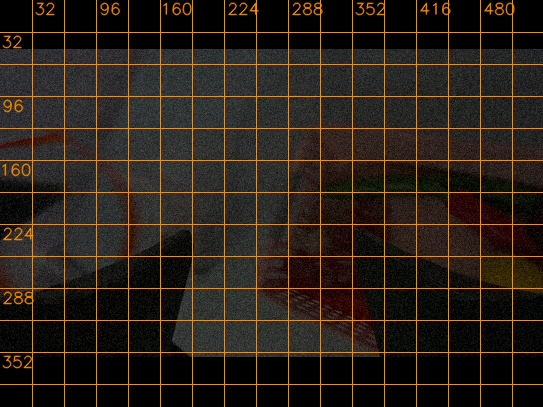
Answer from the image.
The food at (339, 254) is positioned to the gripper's right.
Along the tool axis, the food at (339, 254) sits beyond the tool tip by 2.7 inches.
